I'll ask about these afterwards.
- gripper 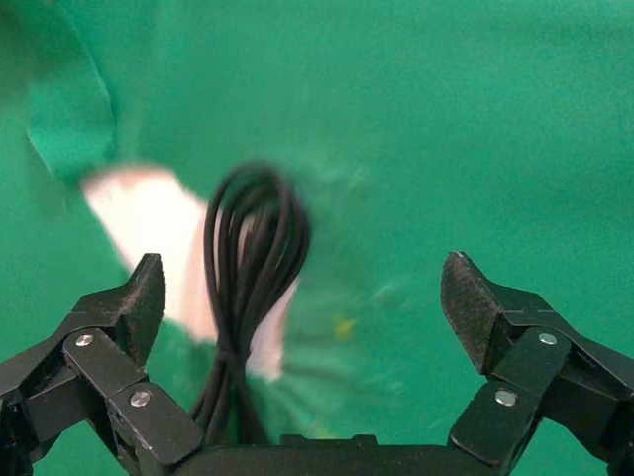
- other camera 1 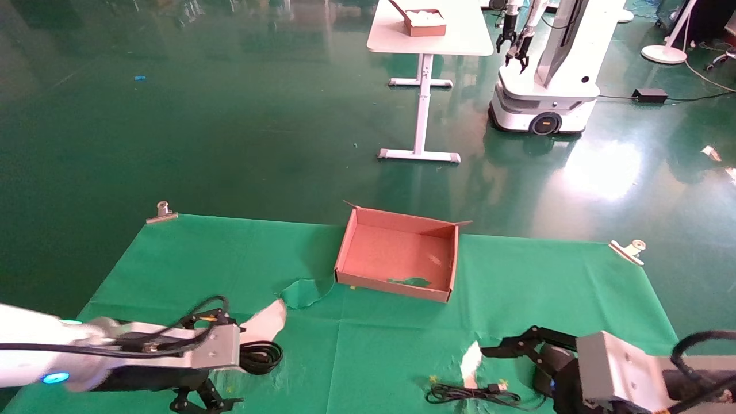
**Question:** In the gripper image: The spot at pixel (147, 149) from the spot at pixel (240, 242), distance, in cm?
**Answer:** About 8.9 cm.

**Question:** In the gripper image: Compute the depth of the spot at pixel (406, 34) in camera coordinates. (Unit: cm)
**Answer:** Its depth is about 25.3 cm.

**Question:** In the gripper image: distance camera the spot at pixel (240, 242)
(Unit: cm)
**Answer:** 26.2 cm or so.

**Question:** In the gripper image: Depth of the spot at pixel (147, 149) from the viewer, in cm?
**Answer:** About 27.4 cm from the camera.

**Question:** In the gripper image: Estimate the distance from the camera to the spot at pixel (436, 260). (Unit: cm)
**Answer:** Depth: 25.6 cm.

